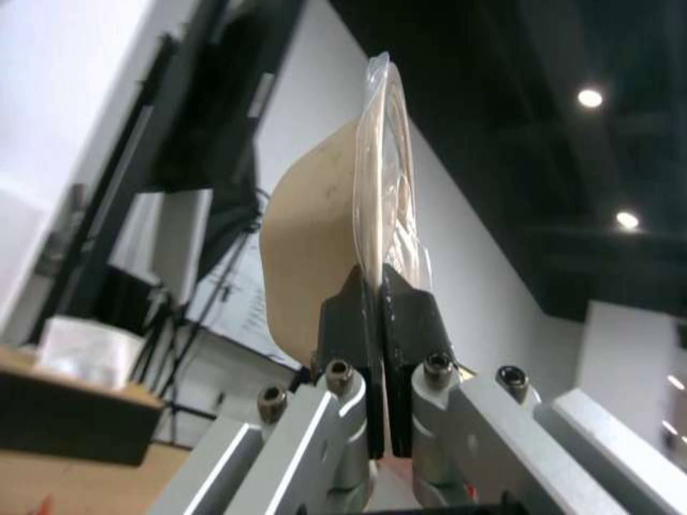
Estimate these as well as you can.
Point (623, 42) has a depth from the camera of 2.78 m.
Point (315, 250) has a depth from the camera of 0.16 m.
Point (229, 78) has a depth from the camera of 0.79 m.
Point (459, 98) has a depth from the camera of 3.43 m.
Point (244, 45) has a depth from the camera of 0.78 m.
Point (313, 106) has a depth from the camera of 3.08 m.
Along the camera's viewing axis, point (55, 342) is 0.50 m out.
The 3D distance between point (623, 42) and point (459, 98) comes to 1.30 m.
